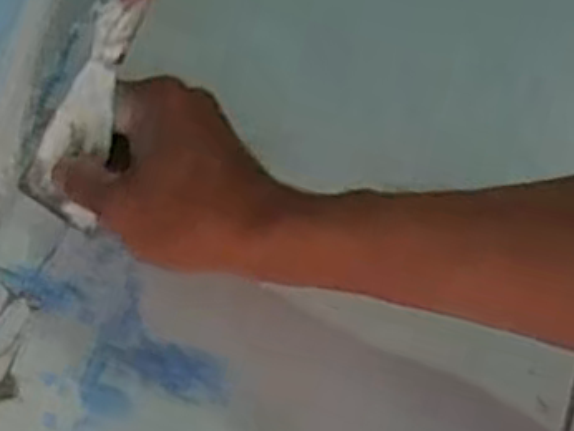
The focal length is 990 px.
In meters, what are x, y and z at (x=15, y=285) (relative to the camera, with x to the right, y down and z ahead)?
(-0.133, 0.035, 0.478)

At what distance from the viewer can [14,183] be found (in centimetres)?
49.9

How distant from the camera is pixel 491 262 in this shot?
14.93 inches

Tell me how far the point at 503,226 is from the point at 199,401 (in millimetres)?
166

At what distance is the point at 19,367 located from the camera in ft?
1.507

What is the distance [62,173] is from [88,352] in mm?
89

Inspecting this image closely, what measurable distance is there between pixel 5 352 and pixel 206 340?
9.6 centimetres

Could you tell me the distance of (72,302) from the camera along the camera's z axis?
0.476 m

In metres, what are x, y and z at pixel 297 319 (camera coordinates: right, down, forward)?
(0.005, 0.049, 0.470)

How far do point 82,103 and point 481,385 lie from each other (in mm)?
229

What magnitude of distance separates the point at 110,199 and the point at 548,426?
8.96 inches

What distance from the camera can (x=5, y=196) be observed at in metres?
0.495

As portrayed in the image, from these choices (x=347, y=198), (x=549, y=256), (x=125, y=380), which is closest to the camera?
(x=549, y=256)

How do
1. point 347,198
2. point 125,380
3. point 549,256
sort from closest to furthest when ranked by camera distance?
point 549,256
point 347,198
point 125,380

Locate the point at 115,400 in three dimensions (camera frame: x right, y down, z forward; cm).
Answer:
(-8.0, 8.6, 45.5)

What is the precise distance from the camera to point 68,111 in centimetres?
47.0

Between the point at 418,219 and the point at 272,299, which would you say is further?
the point at 272,299

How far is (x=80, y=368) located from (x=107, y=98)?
0.419ft

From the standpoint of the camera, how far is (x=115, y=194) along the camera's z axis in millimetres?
442

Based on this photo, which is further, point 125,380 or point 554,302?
point 125,380

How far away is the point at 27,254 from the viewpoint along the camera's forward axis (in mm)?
485

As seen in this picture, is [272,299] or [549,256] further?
[272,299]

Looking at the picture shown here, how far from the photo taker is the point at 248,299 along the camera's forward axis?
0.469m
